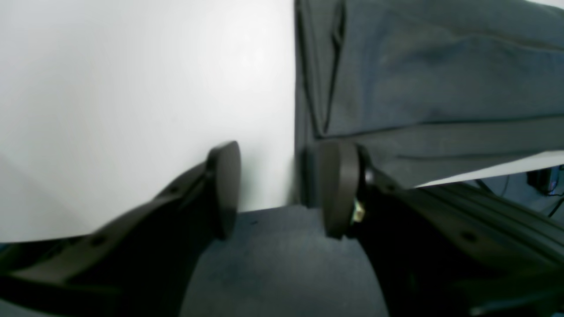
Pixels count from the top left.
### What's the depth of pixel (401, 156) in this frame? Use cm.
16 cm

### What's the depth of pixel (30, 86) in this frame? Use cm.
13 cm

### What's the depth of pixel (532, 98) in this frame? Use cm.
16 cm

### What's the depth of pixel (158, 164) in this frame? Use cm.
15 cm

